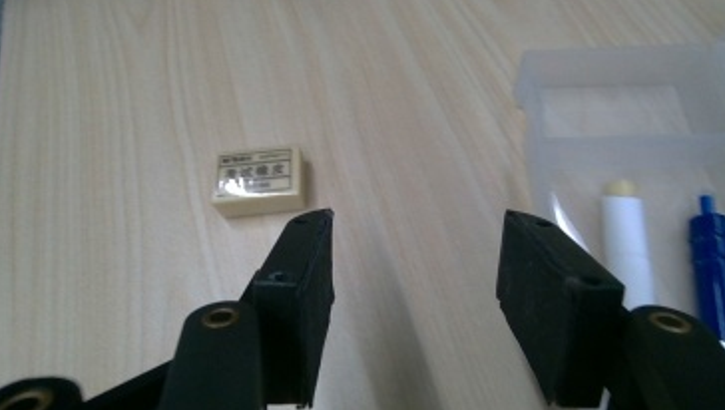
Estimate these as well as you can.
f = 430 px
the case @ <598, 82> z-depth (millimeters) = 180
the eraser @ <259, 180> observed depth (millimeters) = 158
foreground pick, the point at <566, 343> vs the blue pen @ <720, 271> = point at <566, 343>
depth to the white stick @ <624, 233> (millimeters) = 137
